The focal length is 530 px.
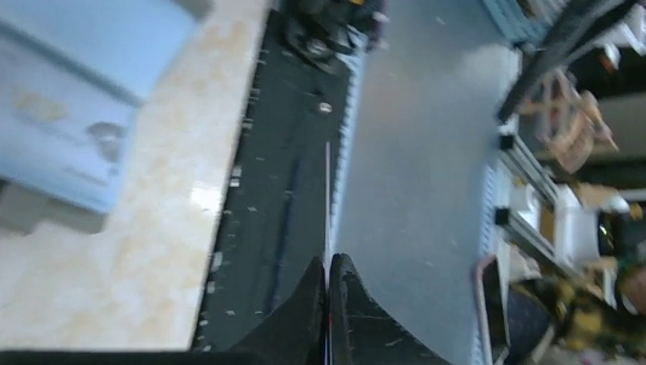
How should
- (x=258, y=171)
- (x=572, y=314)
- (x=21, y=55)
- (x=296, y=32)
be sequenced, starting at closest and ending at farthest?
1. (x=21, y=55)
2. (x=258, y=171)
3. (x=296, y=32)
4. (x=572, y=314)

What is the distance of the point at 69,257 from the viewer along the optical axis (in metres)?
0.284

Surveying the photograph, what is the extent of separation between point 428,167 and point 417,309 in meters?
0.171

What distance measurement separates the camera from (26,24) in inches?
10.21

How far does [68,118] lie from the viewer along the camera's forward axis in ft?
0.896

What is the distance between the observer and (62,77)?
0.899 feet

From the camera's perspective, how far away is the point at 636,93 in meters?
4.279

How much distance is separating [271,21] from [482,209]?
1.544 ft

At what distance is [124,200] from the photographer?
31.3 centimetres

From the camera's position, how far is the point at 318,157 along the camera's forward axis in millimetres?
461

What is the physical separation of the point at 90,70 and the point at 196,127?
0.088 meters

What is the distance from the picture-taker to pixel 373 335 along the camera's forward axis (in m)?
0.087

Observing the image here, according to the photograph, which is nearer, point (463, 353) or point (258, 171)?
point (258, 171)

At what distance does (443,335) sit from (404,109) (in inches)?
11.03

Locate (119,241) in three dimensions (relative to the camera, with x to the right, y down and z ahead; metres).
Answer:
(-0.119, 0.035, 0.308)

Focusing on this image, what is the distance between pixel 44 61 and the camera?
267mm

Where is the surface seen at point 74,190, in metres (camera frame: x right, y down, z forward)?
(-0.128, 0.005, 0.272)

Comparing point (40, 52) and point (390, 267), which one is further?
point (390, 267)

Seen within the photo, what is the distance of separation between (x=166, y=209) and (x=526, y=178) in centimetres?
73.6

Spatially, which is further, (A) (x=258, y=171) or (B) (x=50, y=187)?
(A) (x=258, y=171)

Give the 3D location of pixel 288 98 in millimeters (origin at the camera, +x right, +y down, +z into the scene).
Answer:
(-28, -69, 437)

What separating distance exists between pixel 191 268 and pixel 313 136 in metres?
0.166

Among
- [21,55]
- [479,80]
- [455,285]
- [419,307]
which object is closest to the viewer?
[21,55]
